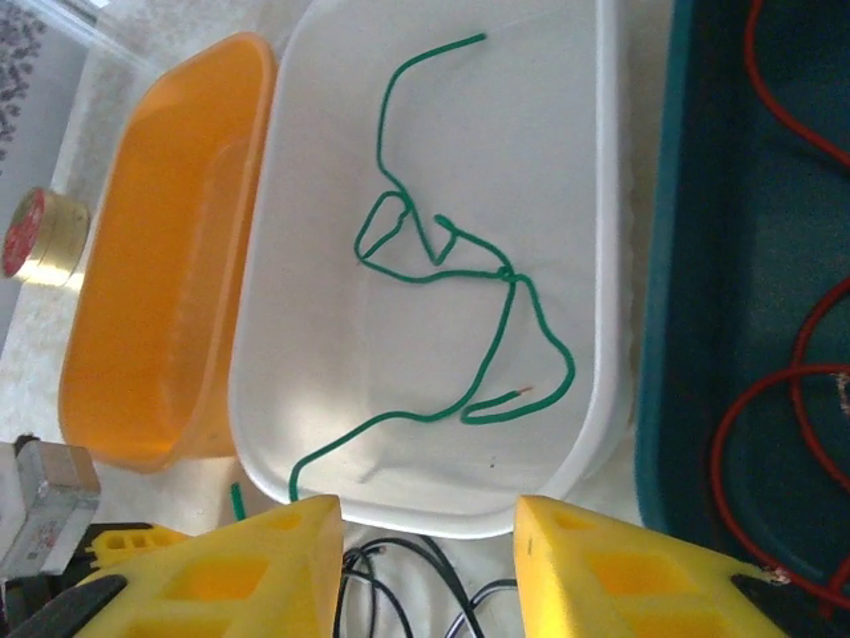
The forward distance from the fingertips along the tool axis to the teal oblong plastic tray at (751, 226) is 10 cm.
Distance from the claw tips to the orange tray at (142, 391) is estimated at 32 cm.
The side offset from the fingertips to the teal oblong plastic tray at (751, 226) works out to 11 cm right.
For the jaws to point directly at the teal oblong plastic tray at (751, 226), the camera frame direction is up.
